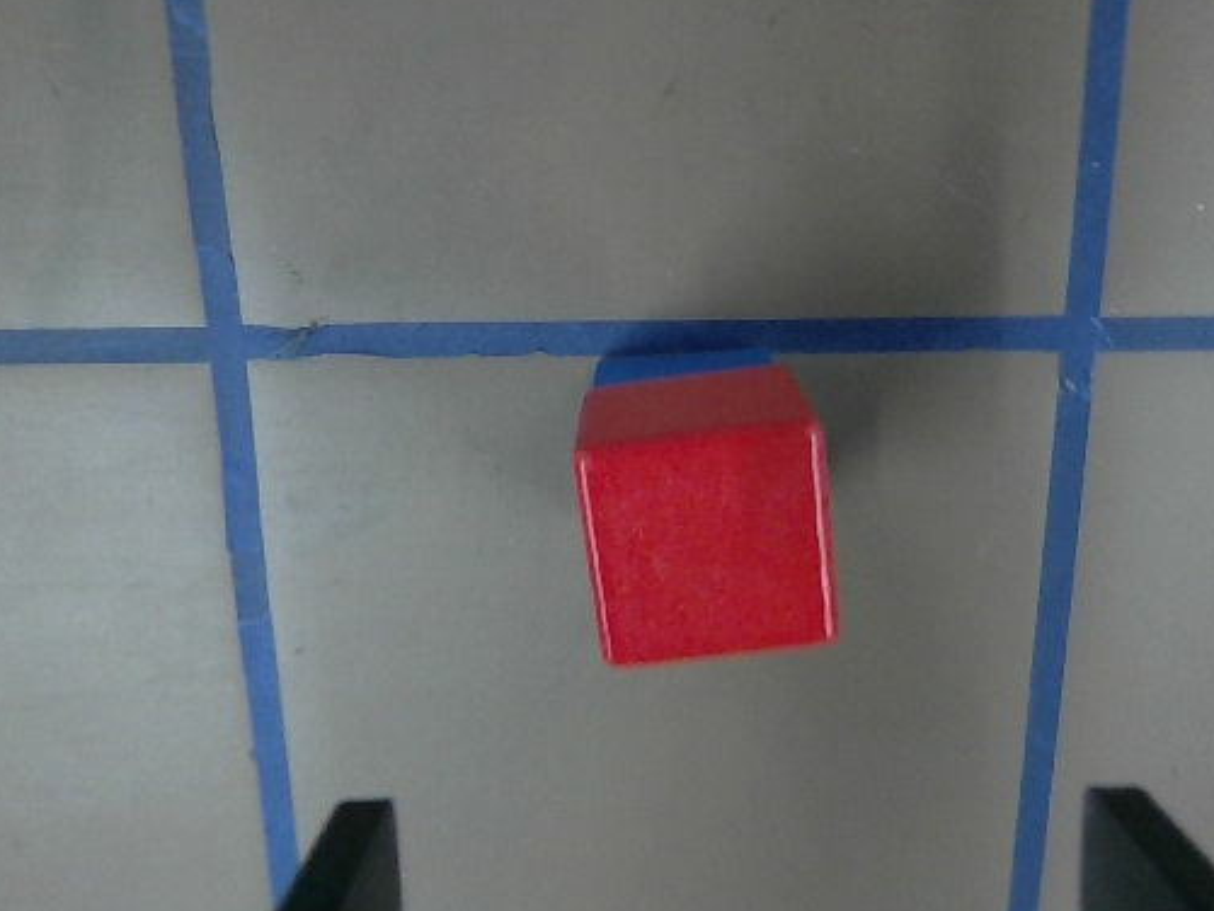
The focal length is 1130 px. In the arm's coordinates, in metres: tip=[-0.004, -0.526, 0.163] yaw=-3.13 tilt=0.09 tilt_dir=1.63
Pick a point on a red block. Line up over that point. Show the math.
Red block: at (701, 471)
Going straight down, the gripper lands at: (705, 617)
Error right in the image ~ -0.001 m
Error up in the image ~ 0.031 m
Image right, in the arm's axes = (cos(yaw), sin(yaw)) = (cos(-3.13), sin(-3.13)) = (-1.000, -0.012)
Image up, in the arm's axes = (-sin(yaw), cos(yaw)) = (0.012, -1.000)
Move = error right * image right + error up * image up = -0.001 * (-1.000, -0.012) + 0.031 * (0.012, -1.000) = (0.001, -0.031) m
Goal = tip + move = (-0.004, -0.526) + (0.001, -0.031) = (-0.003, -0.557) m
Distance to move = sqrt(0.001**2 + (-0.031)**2) = 0.031 m
Lined up already (within 0.02 m)? 0.031 >= 0.02, so no
